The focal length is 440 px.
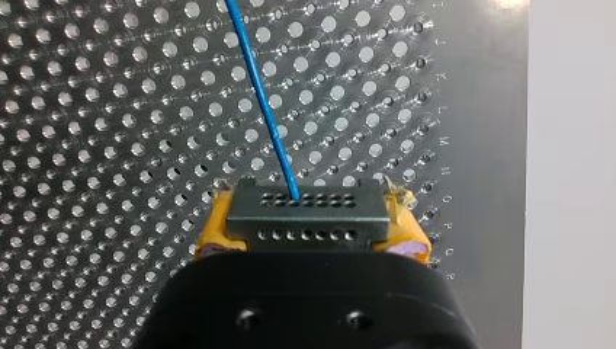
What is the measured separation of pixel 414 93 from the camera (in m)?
0.297

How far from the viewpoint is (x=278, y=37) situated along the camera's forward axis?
29.0cm

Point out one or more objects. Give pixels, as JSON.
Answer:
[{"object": "connector", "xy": [305, 211]}]

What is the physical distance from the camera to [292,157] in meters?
0.320

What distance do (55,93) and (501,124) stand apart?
0.986ft

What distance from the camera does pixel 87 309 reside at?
354 millimetres

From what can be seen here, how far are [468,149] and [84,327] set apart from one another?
0.333m

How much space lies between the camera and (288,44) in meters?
0.291

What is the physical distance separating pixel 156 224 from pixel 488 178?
0.797 ft

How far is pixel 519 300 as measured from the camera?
34.8 centimetres

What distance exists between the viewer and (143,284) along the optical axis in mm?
340

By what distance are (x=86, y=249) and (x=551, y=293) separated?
370 millimetres

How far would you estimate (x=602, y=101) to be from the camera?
11.99 inches

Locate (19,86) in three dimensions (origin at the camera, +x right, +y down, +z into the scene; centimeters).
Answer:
(-19.4, -6.7, 29.3)

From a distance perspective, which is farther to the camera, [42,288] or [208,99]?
[42,288]

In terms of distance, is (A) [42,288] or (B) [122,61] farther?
(A) [42,288]

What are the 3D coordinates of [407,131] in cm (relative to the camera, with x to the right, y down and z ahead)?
(6.9, -3.9, 30.7)
